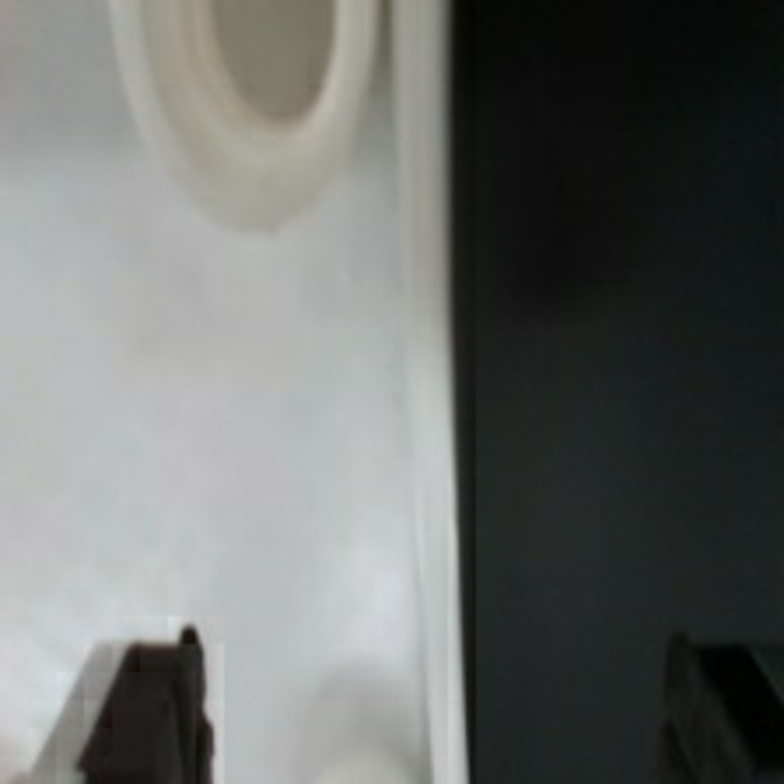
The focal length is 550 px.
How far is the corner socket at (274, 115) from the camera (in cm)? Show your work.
Physical size ≈ 4.4 cm
Edge pixels: (134, 115), (362, 115)
Size in the image = 362 - 134 = 228 px
Distance from the camera = focal length × physical size / size in the image = 550 × 4.4 / 228 = 10.6 cm
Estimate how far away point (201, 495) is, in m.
0.131
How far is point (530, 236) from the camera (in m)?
0.136
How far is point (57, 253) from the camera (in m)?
0.116
